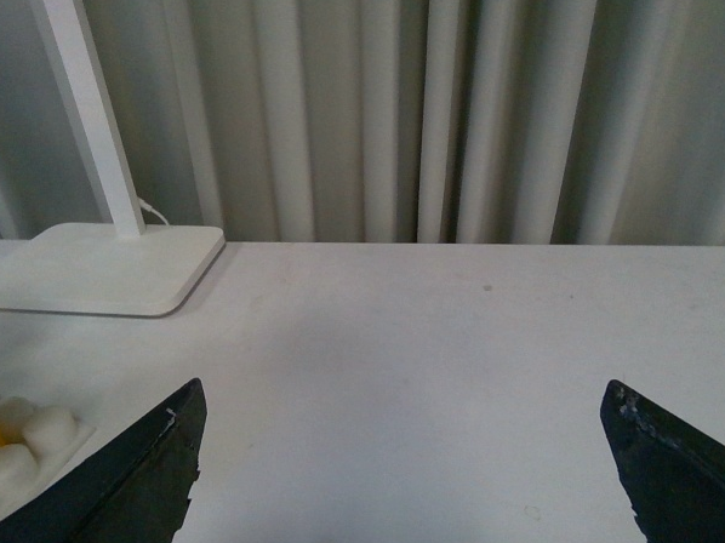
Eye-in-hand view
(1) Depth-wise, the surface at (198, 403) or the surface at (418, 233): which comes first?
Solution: surface at (198, 403)
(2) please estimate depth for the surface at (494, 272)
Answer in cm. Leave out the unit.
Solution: 48.0
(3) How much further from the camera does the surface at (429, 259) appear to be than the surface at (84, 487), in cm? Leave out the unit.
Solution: 43.5
